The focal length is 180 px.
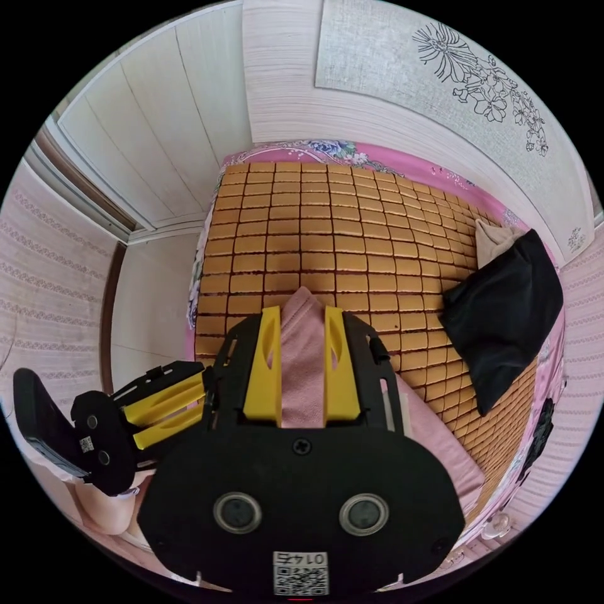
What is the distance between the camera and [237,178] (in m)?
0.28

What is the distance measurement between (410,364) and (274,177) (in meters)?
0.41

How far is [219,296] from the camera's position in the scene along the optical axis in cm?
24.9

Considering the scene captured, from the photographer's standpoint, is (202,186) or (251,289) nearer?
(251,289)

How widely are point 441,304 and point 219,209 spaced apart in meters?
0.44

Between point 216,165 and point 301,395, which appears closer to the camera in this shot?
point 301,395

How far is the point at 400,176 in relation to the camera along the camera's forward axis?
12.06 inches

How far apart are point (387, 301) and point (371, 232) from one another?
0.395ft

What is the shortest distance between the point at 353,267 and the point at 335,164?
0.820ft

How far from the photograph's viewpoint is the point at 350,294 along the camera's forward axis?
0.25m

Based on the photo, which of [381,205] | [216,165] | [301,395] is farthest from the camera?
[216,165]

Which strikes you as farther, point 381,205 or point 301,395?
point 381,205

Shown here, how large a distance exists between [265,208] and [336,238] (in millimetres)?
133

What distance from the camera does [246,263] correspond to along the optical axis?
0.833 ft

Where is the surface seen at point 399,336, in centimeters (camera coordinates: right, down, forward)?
(14.9, 4.6, 24.6)

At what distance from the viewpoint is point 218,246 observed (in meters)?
0.26

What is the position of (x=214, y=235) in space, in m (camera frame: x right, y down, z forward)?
(-0.150, -0.121, 0.261)

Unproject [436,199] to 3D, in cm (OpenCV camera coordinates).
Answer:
(32.2, -25.8, 30.1)

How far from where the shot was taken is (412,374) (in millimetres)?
238

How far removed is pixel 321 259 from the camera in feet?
0.85

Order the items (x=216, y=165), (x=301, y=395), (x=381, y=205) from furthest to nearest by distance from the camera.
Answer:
(x=216, y=165)
(x=381, y=205)
(x=301, y=395)

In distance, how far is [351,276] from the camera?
0.26 meters

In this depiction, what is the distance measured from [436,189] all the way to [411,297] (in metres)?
0.33
